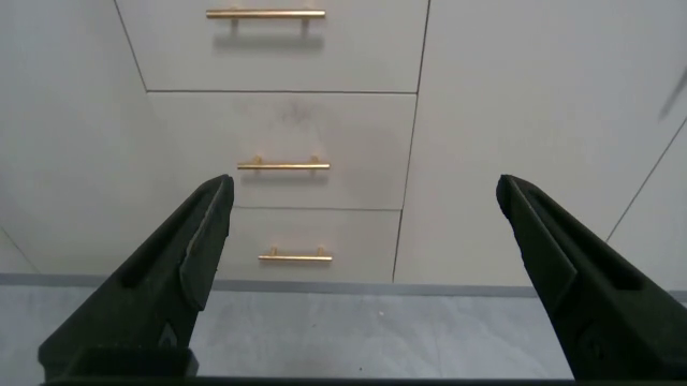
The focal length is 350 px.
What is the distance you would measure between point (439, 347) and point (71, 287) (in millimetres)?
865

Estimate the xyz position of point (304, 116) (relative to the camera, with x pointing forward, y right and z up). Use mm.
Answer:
(515, -55, 112)

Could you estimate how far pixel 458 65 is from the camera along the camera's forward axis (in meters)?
0.464

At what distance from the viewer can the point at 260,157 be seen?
0.567 m

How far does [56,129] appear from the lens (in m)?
0.534

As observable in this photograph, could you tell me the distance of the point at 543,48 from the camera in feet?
1.470

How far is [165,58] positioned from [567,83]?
21.37 inches

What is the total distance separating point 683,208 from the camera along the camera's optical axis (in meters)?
0.634

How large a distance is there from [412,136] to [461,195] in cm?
15.5

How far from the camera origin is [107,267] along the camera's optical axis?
0.785m

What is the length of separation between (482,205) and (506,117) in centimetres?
17.7

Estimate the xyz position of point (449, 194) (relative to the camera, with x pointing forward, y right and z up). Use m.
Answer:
(0.614, 0.189, -0.004)

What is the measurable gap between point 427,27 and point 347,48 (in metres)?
0.103

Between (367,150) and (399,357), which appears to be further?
(399,357)

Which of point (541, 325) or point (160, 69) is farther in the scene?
point (541, 325)

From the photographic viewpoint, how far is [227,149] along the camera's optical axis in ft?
1.817

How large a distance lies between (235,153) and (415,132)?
0.286 m

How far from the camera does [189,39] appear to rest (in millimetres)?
443

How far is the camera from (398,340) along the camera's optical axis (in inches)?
30.95

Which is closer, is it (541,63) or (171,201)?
(541,63)

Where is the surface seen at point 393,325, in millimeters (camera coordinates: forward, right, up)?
(807, 120, -309)
